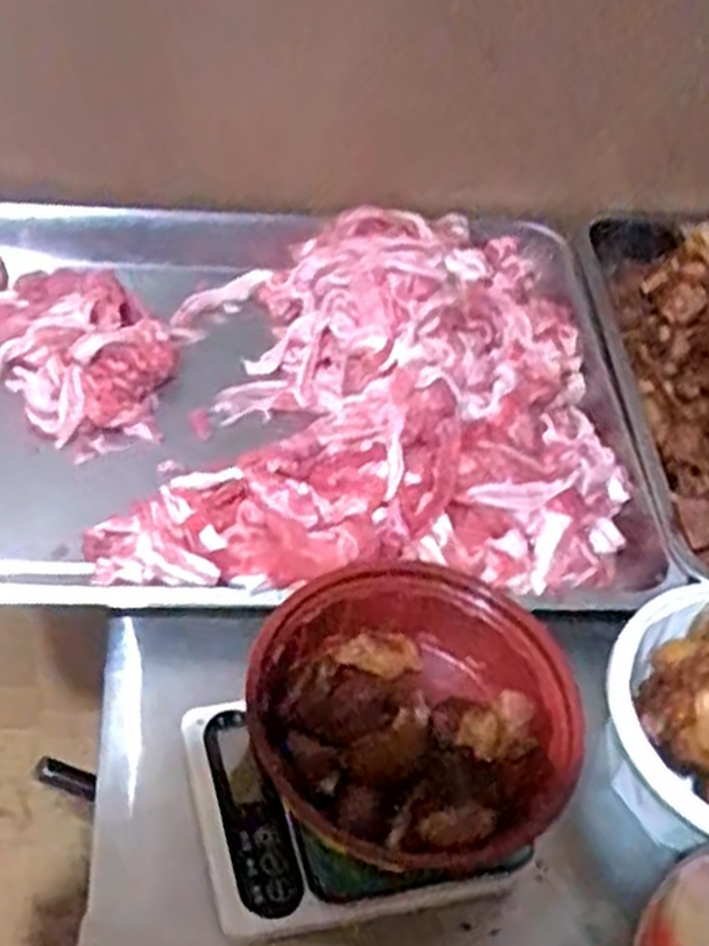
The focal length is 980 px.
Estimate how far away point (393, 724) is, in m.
0.526
